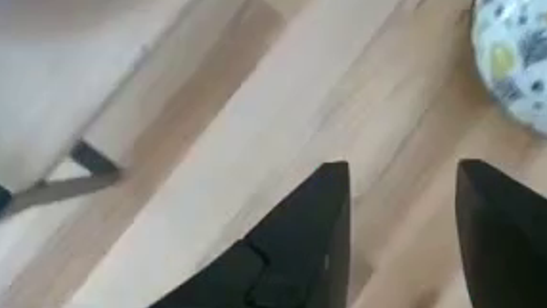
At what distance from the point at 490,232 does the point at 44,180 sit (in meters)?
0.186

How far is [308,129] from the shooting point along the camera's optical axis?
38.5cm

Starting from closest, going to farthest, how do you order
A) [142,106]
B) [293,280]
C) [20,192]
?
[293,280]
[20,192]
[142,106]

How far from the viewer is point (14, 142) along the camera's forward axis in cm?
23.0

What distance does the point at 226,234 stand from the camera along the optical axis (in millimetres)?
384

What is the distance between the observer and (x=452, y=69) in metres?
0.389

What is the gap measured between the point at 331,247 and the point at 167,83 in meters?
0.315

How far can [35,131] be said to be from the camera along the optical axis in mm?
230

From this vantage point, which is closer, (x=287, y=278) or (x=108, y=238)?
(x=287, y=278)

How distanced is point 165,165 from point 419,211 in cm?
15.9

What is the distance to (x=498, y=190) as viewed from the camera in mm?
90

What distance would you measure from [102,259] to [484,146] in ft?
0.798

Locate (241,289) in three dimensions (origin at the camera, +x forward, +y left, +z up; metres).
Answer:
(0.065, 0.003, -0.013)

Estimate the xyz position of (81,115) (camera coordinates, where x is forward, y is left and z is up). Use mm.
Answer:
(231, 68, 14)

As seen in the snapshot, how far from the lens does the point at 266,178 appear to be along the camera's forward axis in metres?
0.384

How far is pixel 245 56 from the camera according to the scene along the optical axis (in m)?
0.382

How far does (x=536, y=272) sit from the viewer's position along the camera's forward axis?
0.071m

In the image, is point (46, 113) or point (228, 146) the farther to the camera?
point (228, 146)

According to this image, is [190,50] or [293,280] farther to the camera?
[190,50]

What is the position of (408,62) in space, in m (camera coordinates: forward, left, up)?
(0.388, -0.087, 0.059)

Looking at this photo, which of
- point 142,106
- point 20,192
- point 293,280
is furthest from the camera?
point 142,106

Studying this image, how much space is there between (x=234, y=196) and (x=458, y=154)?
14.4 cm

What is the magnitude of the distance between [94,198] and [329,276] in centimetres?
31.9
